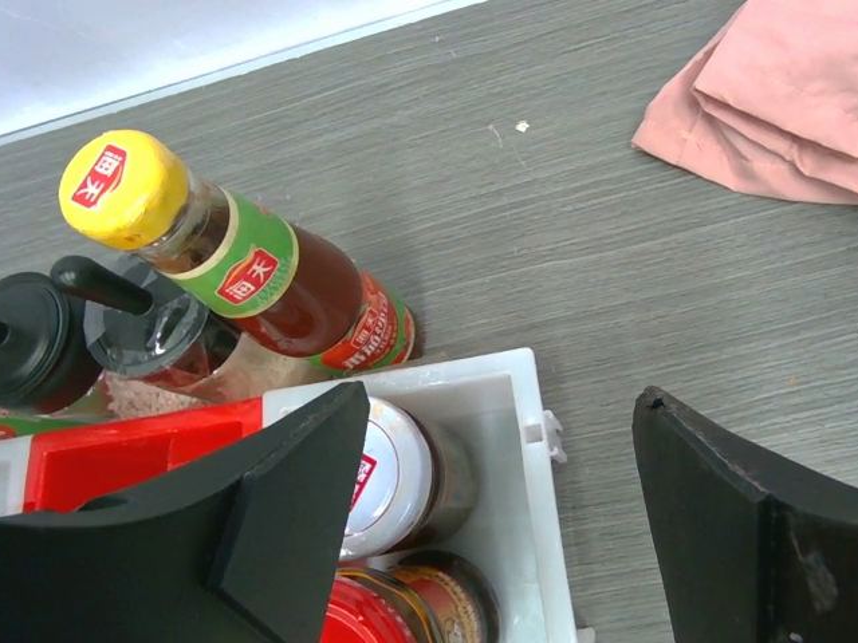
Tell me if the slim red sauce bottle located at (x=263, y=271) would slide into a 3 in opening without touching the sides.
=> yes
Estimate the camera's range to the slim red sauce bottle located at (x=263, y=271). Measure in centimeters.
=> 19.9 cm
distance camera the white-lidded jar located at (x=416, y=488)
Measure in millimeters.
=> 210 mm
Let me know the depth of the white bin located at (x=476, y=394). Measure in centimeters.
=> 25.7 cm
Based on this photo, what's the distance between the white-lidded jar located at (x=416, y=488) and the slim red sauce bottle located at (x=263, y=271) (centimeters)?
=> 9.3 cm
